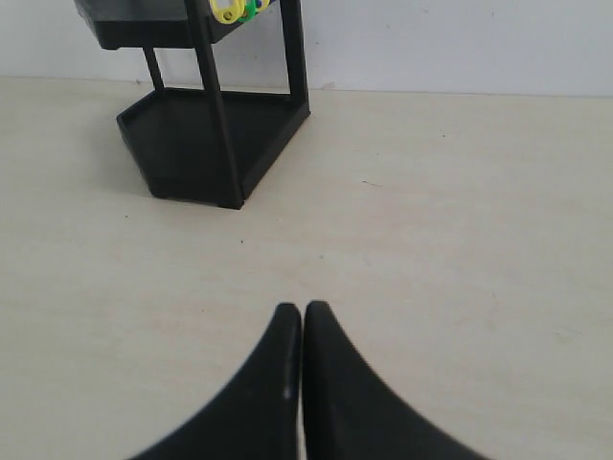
Q: Camera-to-rack at (206, 145) range in centimetres?
A: About 55.8 cm.
Q: Camera-to-point at (120, 246) range in centimetres?
A: About 43.9 cm.
Q: Camera-to-point at (454, 37) range in centimetres?
A: About 59.8 cm.
Q: Camera-to-point at (286, 419) range in centimetres?
A: About 6.9 cm.
Q: Camera-to-point at (41, 161) range in centimetres?
A: About 59.5 cm.
